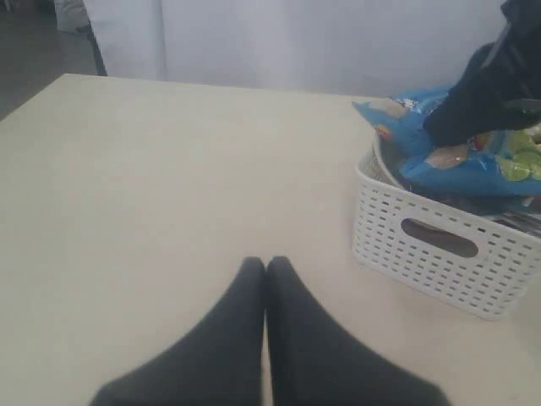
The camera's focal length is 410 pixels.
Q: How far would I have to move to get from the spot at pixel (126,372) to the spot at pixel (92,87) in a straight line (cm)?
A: 46.3 cm
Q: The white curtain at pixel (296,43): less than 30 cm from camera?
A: no
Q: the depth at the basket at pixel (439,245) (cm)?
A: 29.5 cm
